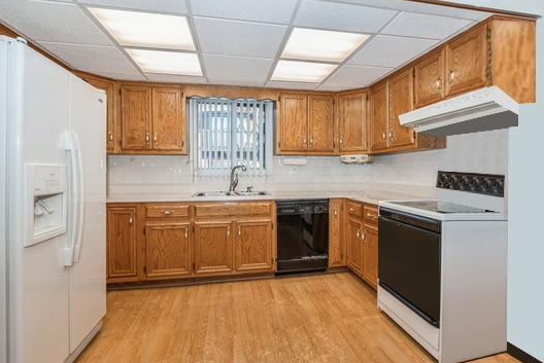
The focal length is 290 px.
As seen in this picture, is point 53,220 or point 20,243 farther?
point 53,220

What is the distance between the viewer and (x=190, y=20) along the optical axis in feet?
6.46

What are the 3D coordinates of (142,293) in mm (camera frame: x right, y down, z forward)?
(-1302, 1134, 3070)

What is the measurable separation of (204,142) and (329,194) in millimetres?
1713

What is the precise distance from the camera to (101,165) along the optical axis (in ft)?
7.34

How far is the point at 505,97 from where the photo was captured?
1.56 meters

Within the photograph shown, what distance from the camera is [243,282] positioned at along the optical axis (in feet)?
10.8

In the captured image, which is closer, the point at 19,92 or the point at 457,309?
the point at 19,92

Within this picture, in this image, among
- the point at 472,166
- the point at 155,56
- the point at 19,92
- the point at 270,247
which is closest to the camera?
the point at 19,92

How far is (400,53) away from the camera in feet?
8.06

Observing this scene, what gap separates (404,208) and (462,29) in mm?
1373

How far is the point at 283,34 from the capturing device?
213cm

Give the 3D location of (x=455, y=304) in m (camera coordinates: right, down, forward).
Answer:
(1.19, 0.80, 1.83)

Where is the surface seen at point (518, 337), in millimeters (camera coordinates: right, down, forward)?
(1632, 1032, 1848)

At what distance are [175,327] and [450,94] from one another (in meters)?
2.86

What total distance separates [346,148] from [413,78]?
4.01ft

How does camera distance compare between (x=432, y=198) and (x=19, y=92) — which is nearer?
(x=19, y=92)

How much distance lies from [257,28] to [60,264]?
76.3 inches

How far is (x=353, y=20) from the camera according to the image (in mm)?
1884

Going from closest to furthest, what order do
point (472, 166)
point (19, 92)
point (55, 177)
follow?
point (19, 92) → point (55, 177) → point (472, 166)

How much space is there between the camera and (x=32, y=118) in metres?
1.48

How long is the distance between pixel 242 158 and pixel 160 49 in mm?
1675

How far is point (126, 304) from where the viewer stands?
9.22 ft
